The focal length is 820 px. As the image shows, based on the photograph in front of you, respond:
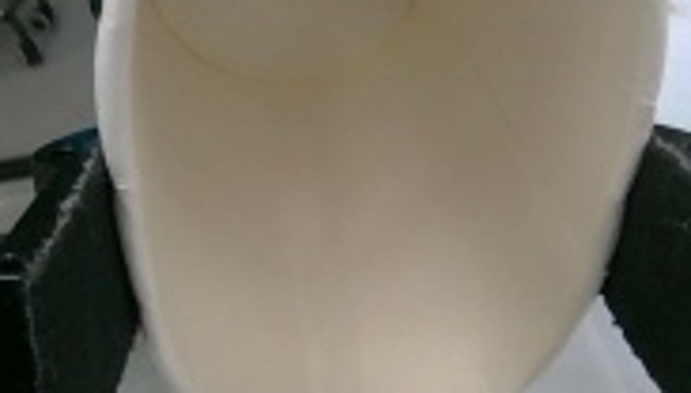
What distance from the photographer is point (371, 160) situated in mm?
142

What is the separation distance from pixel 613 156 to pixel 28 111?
1.782m

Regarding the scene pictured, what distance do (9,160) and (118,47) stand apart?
1.550m

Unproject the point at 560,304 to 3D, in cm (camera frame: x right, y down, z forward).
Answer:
(2.7, 1.4, 10.4)

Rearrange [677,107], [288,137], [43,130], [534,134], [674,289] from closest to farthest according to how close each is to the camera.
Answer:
[674,289] < [534,134] < [288,137] < [677,107] < [43,130]

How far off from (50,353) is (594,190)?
0.213ft

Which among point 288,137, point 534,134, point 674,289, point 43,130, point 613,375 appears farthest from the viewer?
point 43,130

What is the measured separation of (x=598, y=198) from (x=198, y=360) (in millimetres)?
52

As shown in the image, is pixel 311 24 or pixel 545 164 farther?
pixel 311 24

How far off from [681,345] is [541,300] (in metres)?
0.020

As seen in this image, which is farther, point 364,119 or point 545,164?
point 364,119

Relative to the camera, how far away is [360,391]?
0.344ft

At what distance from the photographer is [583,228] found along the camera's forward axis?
0.336ft

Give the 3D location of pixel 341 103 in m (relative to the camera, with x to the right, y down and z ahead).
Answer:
(-0.001, -0.017, 0.156)

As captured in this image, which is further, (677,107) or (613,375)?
(677,107)

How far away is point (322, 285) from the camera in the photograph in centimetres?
12.0

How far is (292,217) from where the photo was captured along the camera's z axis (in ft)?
0.428

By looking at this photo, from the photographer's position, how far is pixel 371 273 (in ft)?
0.401

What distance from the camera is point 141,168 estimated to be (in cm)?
8.8

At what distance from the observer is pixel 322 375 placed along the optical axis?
105 millimetres

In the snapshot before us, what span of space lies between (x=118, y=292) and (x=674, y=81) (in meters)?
0.332

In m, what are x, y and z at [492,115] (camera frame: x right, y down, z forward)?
(0.022, -0.012, 0.123)

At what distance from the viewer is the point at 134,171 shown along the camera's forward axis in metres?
0.086
